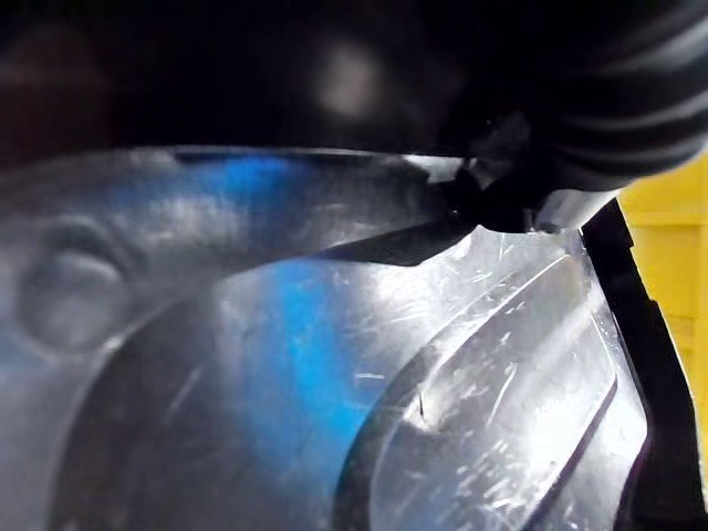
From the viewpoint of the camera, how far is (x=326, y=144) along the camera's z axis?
8.3 cm

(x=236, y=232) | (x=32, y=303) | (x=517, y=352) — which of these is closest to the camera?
(x=32, y=303)

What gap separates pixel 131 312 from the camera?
0.208 feet

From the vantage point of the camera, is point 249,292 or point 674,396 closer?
point 249,292

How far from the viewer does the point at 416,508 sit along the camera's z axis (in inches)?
3.28

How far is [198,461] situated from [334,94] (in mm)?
77

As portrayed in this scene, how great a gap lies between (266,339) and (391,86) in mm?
59

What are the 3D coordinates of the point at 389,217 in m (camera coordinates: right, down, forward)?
(0.008, -0.019, 0.097)

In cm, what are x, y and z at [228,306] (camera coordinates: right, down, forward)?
(-2.8, 0.5, 7.1)

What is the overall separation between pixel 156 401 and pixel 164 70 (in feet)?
0.189

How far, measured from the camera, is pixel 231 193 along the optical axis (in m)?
0.075

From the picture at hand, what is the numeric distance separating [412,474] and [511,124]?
82mm

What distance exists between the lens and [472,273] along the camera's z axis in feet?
0.374

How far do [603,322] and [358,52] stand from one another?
164 millimetres

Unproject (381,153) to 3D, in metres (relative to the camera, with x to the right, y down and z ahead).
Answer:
(0.005, -0.035, 0.091)

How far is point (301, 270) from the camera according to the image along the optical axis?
0.269ft

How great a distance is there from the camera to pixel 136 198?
6.4cm

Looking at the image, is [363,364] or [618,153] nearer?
[618,153]

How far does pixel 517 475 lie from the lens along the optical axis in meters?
0.107

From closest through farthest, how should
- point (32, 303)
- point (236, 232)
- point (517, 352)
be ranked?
point (32, 303), point (236, 232), point (517, 352)

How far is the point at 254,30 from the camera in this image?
61 mm

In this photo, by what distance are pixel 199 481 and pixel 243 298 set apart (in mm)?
35
